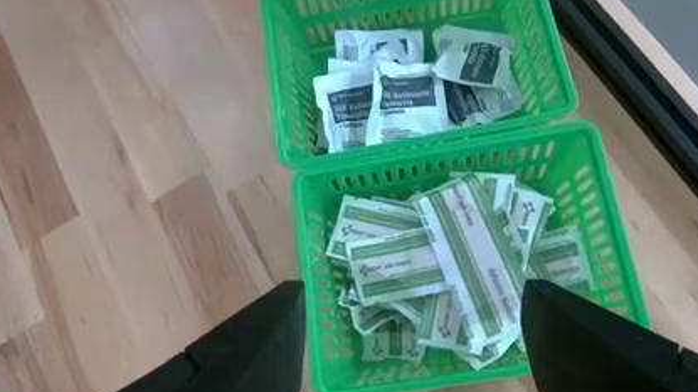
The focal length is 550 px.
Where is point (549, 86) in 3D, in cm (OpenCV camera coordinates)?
(10.6, -5.8, 28.5)

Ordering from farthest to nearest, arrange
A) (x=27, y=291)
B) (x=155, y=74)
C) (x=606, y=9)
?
(x=155, y=74) → (x=27, y=291) → (x=606, y=9)

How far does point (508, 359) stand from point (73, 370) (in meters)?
0.250

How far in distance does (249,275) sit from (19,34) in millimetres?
252

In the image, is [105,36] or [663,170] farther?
[105,36]

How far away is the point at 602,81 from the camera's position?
0.321 m

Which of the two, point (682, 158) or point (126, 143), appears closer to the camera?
point (682, 158)

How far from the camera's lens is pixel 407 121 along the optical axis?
31.2cm

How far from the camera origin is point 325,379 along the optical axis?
0.246 metres

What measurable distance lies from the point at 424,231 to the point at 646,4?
1267mm

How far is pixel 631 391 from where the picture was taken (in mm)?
67

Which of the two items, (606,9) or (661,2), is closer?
(606,9)

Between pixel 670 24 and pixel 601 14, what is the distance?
1.119m

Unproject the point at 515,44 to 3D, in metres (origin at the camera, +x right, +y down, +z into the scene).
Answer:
(0.100, -0.090, 0.322)

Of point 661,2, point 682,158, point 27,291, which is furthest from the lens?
point 661,2

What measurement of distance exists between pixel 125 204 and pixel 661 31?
4.219ft

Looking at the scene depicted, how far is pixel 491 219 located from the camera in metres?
0.260

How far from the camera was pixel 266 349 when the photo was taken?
0.253ft

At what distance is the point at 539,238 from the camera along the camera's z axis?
264mm

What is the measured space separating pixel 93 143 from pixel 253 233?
12.9 centimetres

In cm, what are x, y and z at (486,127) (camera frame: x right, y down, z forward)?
(6.8, -3.4, 26.7)

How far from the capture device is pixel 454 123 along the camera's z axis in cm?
31.6

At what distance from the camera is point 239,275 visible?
0.324m
